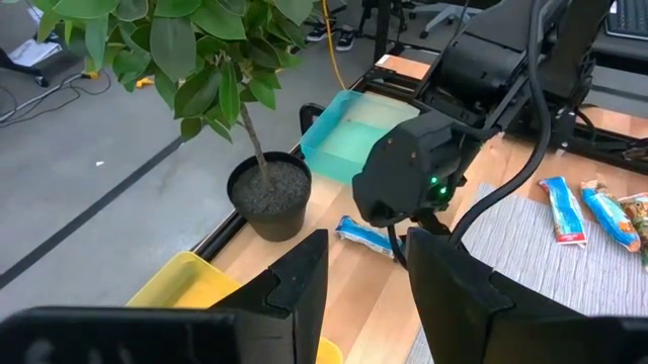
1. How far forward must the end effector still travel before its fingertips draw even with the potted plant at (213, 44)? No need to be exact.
6 in.
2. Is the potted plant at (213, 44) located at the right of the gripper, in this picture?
Nope.
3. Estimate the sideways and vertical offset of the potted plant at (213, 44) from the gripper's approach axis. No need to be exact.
Left: 4 in / up: 3 in.
